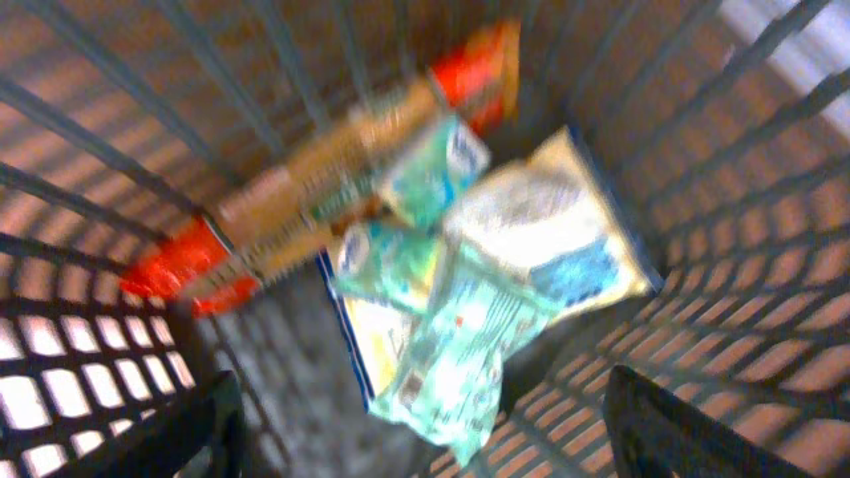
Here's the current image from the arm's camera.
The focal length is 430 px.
- How far forward of the tool tip is the grey basket seen at (166, 93), along the tool axis? [cm]
= 14.8
- To have my jaws aim straight at the grey basket seen at (166, 93), which way in my camera view: up or down?
= up
- Q: lateral offset of the grey basket seen at (166, 93) from the end effector's fingertips. [cm] Use signs: + is right.
= -12.7
